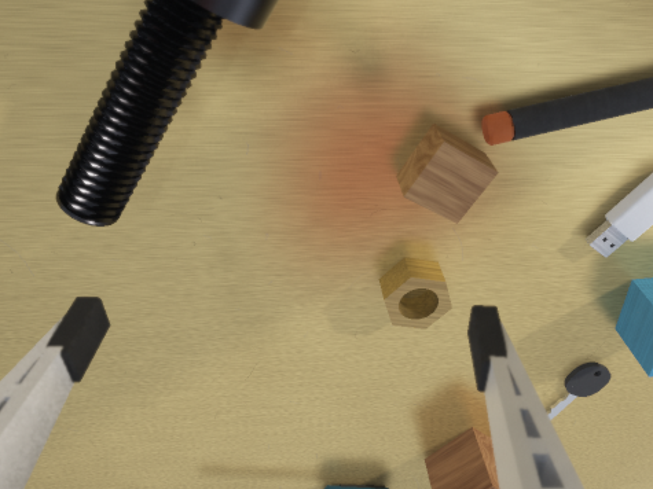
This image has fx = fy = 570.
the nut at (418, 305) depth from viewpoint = 9.4 inches
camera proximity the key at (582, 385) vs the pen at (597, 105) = the pen
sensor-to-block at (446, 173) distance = 7.5 inches
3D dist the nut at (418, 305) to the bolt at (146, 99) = 5.3 inches
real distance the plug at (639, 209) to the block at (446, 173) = 3.4 inches
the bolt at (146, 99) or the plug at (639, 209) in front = the bolt
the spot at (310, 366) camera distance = 10.3 inches
